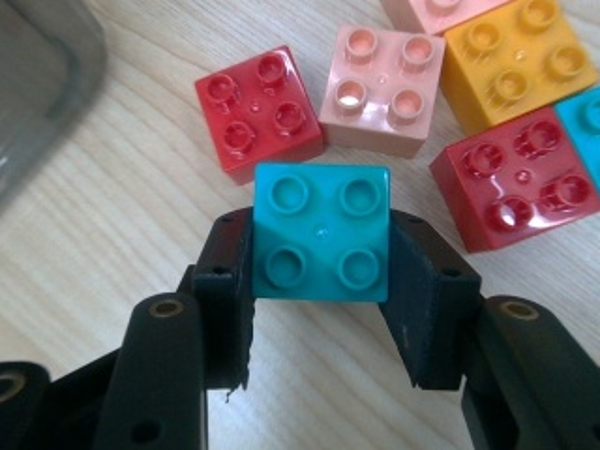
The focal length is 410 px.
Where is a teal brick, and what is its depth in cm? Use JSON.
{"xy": [323, 203], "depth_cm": 9.5}
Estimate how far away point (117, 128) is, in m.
0.149
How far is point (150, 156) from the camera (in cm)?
14.6
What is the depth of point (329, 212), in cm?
9.5
